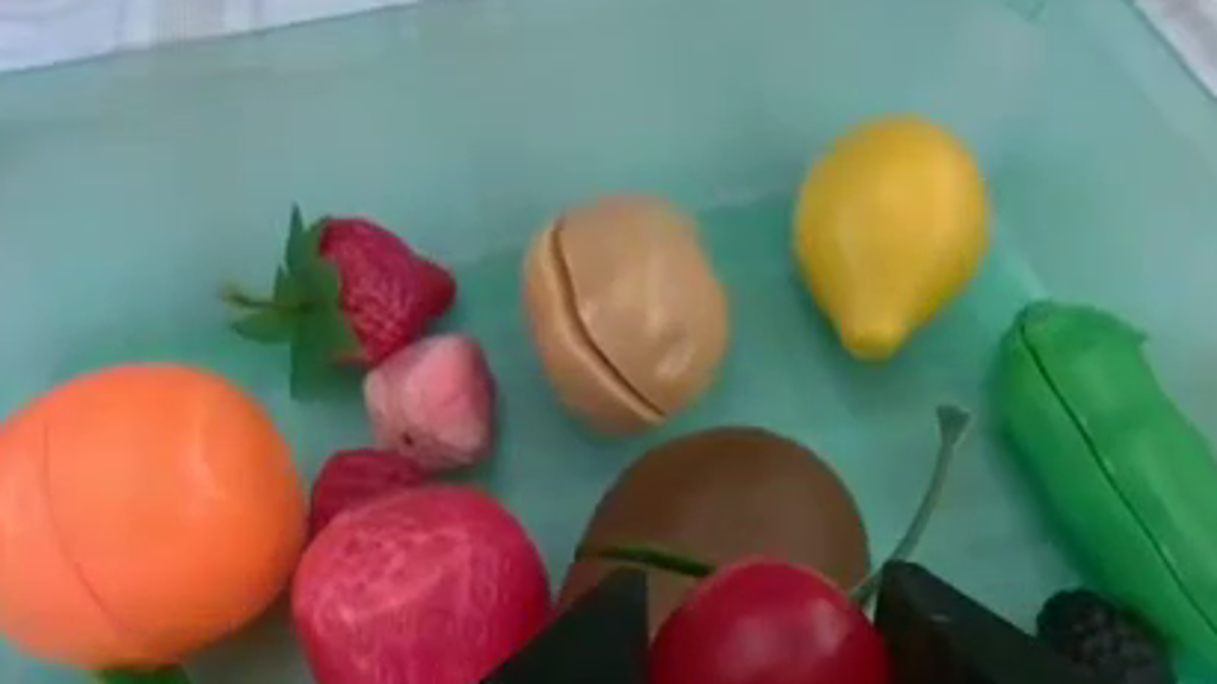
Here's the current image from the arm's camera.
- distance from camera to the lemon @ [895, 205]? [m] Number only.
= 0.202
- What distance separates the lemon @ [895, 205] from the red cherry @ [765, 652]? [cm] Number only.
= 13.7
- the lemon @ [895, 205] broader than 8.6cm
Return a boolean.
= false
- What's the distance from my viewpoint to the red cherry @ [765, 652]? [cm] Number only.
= 9.1
